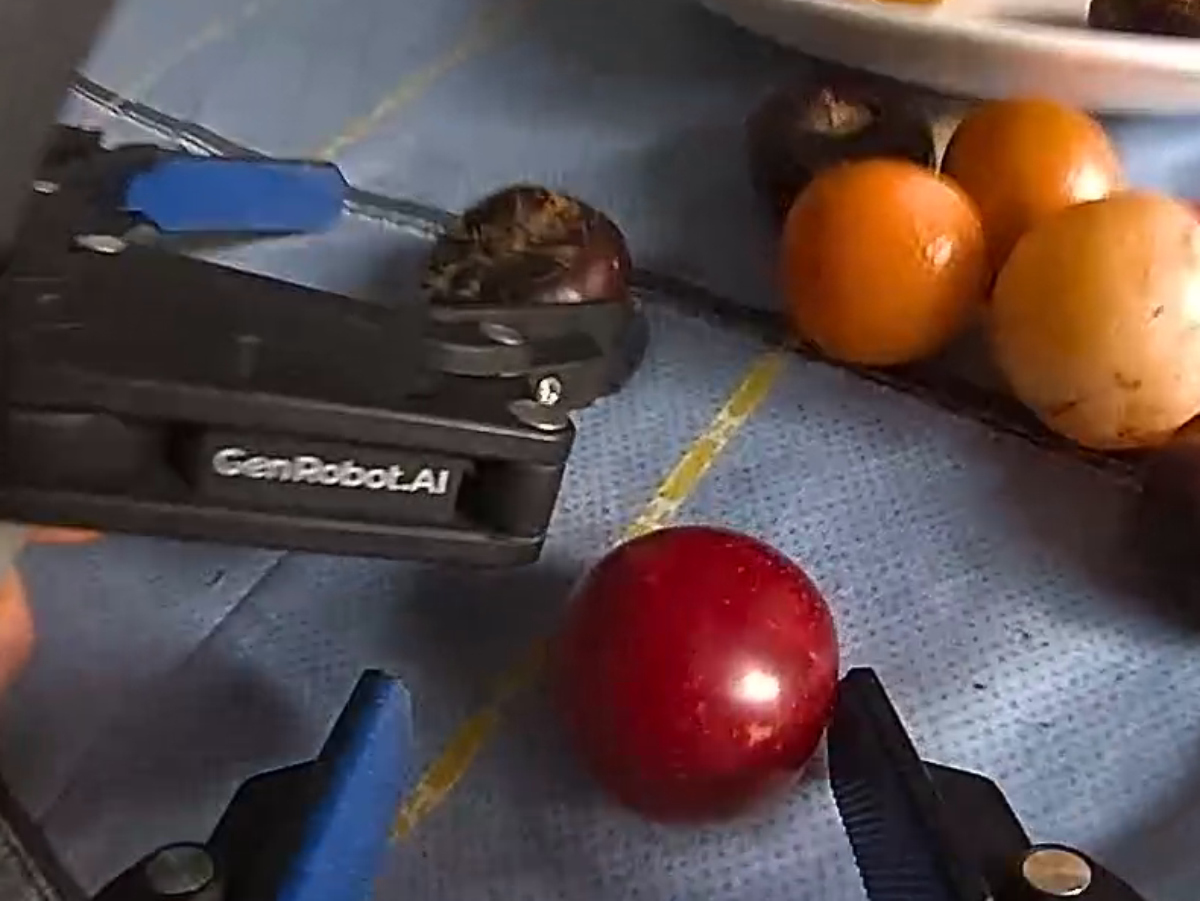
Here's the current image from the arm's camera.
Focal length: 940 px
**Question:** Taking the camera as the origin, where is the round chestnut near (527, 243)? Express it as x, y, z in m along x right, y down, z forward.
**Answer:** [-0.018, -0.040, 0.174]

